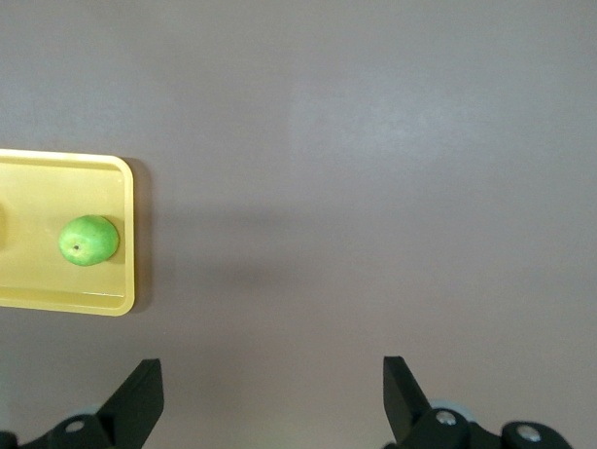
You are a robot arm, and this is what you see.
the spot at (329, 144) z distance from camera: 580 millimetres
depth to the spot at (248, 8): 556 millimetres
straight-line distance the spot at (148, 187) to the spot at (348, 109): 343 millimetres
spatial distance the spot at (369, 150) to the spot at (248, 8): 278 millimetres
the spot at (71, 336)–the spot at (329, 144) distance: 568 millimetres
depth to the spot at (369, 150): 577 millimetres
range to the spot at (447, 101): 557 millimetres
the spot at (148, 187) depth estimate: 613 millimetres
